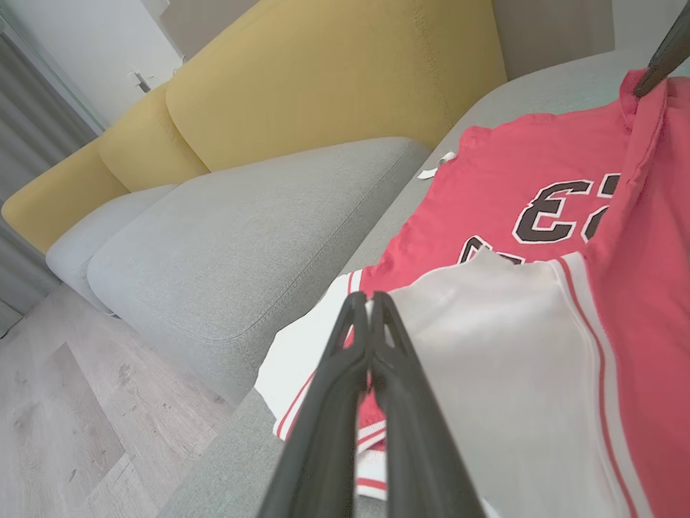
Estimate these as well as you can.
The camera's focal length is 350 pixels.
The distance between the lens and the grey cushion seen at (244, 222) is 652 mm.
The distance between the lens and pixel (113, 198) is 2265 mm.
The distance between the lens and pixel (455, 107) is 697 mm.
